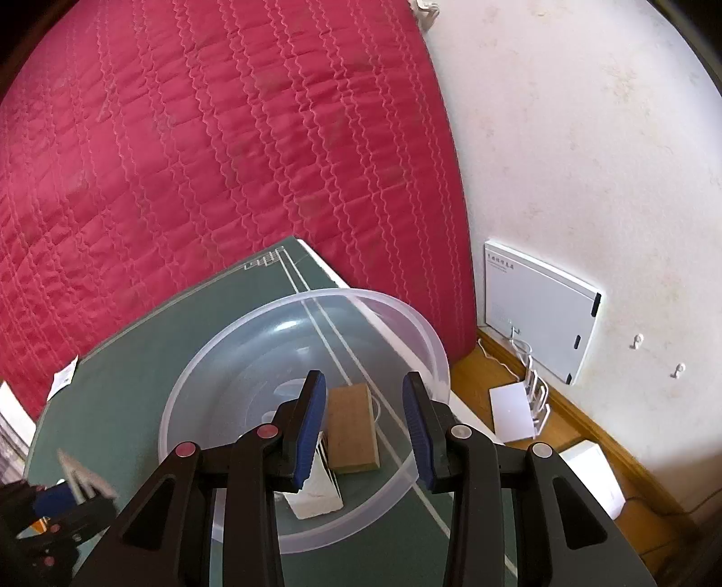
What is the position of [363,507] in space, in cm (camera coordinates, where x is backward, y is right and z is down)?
(-10.0, 0.1, 8.9)

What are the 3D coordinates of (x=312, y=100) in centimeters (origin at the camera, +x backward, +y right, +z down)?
(-47.3, -10.6, -44.2)

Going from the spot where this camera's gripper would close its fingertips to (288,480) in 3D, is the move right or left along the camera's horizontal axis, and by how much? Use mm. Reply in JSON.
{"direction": "left", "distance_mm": 21}

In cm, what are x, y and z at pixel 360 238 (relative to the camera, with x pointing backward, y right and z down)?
(-65.0, -0.4, -15.9)

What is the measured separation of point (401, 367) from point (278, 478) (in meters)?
0.156

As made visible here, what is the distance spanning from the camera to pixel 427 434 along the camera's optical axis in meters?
0.077

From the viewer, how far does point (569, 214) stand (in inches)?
18.38

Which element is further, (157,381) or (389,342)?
(157,381)

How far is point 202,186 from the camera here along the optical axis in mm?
464

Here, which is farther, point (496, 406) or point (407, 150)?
point (496, 406)

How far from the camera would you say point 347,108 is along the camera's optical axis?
508 millimetres

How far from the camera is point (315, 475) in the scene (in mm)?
131

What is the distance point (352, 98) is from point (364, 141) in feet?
0.361

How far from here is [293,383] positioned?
0.722ft

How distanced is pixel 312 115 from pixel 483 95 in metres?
0.416

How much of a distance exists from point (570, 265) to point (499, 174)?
289 millimetres

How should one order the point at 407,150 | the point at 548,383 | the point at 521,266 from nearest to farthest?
1. the point at 407,150
2. the point at 521,266
3. the point at 548,383

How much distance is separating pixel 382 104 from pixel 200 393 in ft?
2.186

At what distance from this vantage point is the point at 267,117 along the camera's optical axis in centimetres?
45.7

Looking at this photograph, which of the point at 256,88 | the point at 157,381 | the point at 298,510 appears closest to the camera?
the point at 298,510

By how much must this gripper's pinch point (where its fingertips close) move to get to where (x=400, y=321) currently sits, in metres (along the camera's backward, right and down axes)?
(-0.087, 0.029, -0.024)

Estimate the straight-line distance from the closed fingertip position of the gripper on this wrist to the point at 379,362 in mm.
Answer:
92

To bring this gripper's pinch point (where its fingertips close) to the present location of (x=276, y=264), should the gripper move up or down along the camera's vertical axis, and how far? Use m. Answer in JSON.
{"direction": "up", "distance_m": 0.105}

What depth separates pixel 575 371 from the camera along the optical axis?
1.959 ft

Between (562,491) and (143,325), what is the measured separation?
0.615m

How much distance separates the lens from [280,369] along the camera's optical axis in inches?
9.39

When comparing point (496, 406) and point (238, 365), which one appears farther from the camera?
point (496, 406)
